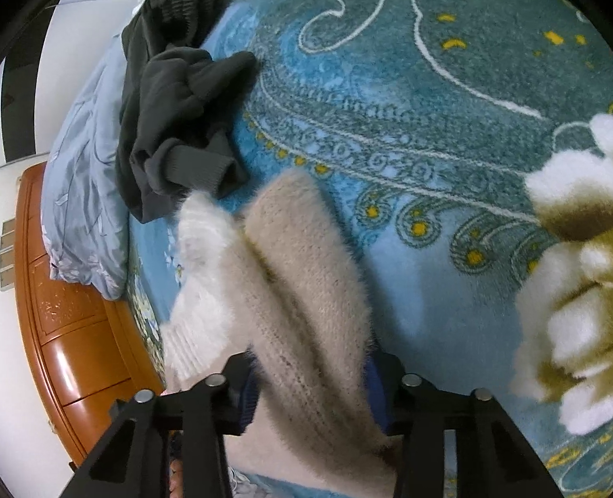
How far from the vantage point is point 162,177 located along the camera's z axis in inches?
6.38

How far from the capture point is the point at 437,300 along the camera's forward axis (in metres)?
0.100

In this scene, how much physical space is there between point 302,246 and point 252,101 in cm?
12.2

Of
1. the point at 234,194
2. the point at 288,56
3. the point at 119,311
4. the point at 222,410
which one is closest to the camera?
the point at 222,410

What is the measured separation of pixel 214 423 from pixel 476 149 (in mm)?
135

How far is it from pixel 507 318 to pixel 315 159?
0.126 meters

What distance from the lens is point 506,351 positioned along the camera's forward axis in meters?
0.078

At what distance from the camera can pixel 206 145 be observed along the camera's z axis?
178 millimetres

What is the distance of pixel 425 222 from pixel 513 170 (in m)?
0.047

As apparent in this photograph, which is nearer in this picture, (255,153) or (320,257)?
(320,257)

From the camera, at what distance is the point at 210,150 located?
6.76 inches

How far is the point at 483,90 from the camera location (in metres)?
0.067

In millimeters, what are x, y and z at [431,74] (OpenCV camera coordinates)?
(55, -79, 81)

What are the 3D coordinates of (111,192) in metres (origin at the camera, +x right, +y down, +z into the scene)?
(-0.476, -0.149, 0.461)

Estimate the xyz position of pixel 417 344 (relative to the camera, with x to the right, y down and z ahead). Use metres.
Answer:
(0.056, 0.047, 0.110)

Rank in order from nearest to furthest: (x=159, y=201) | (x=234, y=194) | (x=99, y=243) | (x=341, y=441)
(x=341, y=441) → (x=234, y=194) → (x=159, y=201) → (x=99, y=243)

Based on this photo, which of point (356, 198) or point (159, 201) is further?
point (159, 201)

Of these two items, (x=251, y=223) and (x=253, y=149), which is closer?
(x=251, y=223)

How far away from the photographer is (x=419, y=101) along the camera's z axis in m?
0.088

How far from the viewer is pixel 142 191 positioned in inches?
10.03

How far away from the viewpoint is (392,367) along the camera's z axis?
0.281 feet

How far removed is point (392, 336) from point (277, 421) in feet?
0.237

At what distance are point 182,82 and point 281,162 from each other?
11.1 centimetres
